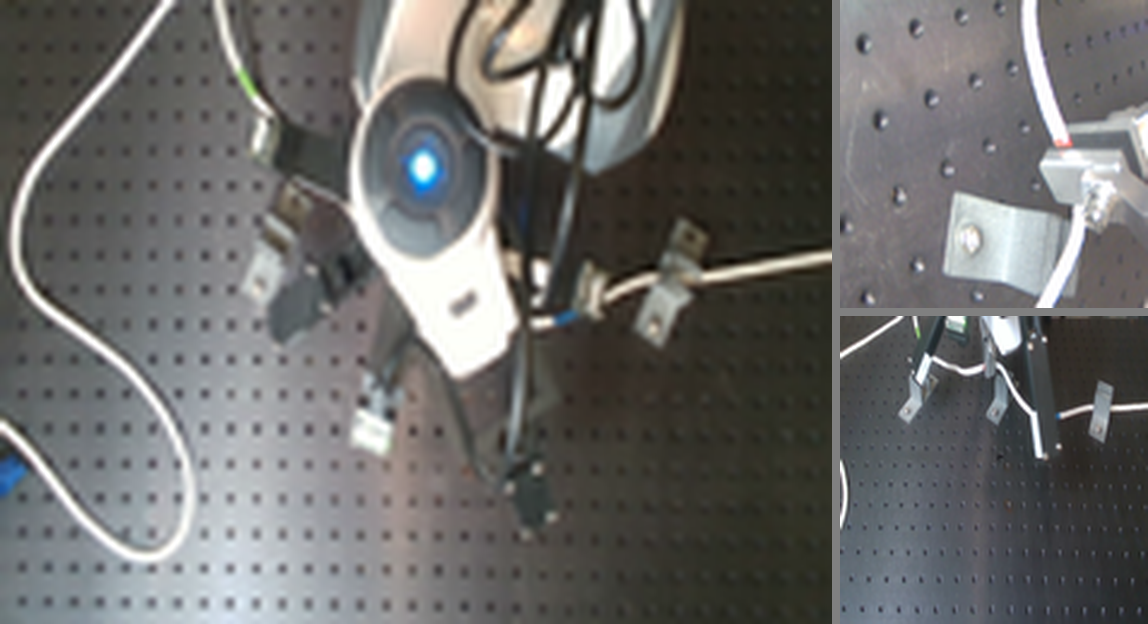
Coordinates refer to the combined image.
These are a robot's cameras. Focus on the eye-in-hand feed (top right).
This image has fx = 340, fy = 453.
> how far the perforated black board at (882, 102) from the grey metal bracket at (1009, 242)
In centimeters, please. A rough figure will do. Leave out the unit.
8
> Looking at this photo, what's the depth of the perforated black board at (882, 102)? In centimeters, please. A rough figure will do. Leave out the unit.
13
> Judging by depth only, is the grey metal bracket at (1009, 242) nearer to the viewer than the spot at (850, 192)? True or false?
False
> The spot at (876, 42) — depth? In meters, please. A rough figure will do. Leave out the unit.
0.13
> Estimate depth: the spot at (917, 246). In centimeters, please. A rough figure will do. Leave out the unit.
14
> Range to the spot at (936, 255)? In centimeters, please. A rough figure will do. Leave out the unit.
14
